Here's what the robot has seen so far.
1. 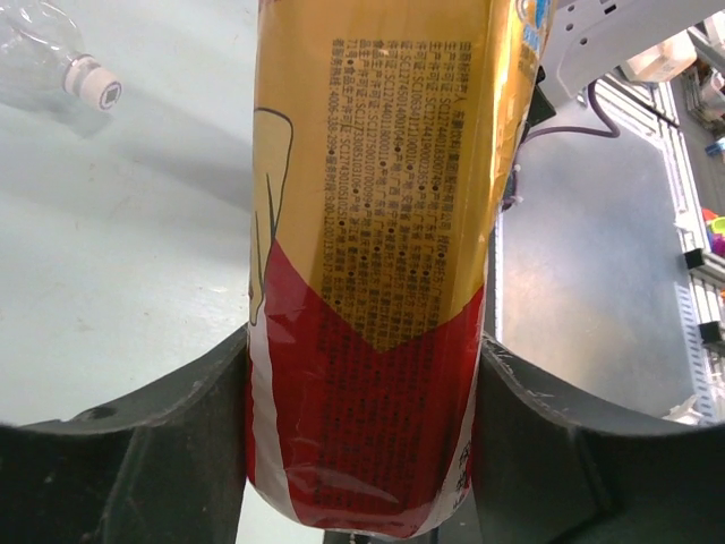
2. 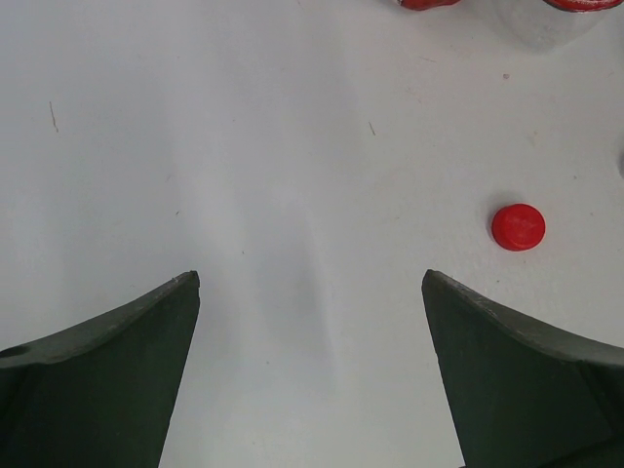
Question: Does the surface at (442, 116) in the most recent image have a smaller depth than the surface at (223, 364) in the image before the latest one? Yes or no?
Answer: No

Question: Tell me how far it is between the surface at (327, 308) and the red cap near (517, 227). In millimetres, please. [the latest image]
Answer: 137 millimetres

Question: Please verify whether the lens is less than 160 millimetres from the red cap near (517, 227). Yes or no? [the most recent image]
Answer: No

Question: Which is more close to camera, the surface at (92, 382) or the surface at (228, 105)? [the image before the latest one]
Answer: The surface at (92, 382)

